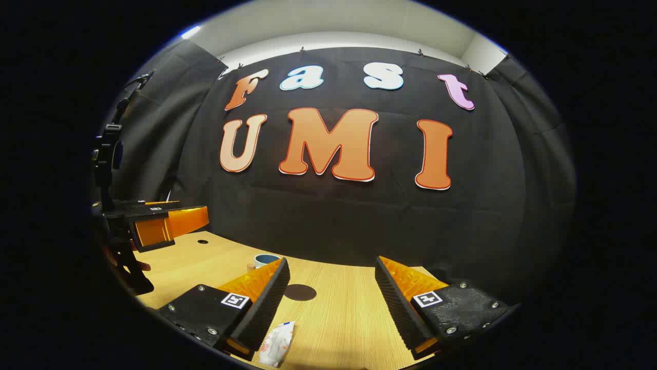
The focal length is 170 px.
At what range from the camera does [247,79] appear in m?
0.67

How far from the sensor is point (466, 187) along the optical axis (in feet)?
1.58

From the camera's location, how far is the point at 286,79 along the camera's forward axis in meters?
0.62

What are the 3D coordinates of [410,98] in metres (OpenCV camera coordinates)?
(0.327, -0.419, 0.514)

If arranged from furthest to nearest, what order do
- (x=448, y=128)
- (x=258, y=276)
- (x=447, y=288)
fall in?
(x=448, y=128) > (x=258, y=276) > (x=447, y=288)

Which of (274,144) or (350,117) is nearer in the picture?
(350,117)

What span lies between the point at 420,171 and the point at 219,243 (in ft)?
2.89

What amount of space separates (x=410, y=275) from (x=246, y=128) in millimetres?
803

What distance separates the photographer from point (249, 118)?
25.03 inches

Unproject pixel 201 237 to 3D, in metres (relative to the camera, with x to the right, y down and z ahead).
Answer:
(-0.606, 0.258, 0.568)

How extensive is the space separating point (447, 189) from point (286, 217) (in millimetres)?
625

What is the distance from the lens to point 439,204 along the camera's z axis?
0.51 metres

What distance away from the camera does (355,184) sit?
554mm

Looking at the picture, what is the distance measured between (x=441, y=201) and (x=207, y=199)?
107.1 centimetres

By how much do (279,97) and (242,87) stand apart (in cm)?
34.3

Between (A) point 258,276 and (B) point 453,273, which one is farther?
(B) point 453,273

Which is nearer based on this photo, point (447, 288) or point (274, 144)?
point (447, 288)

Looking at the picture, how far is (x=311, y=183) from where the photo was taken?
0.58m

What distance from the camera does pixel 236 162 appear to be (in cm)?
64.4

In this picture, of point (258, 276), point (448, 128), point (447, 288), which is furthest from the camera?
point (448, 128)

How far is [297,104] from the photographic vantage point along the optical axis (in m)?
0.59

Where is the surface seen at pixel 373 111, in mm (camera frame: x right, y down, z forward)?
(160, -328, 537)

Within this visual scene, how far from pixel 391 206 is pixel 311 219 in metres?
0.29
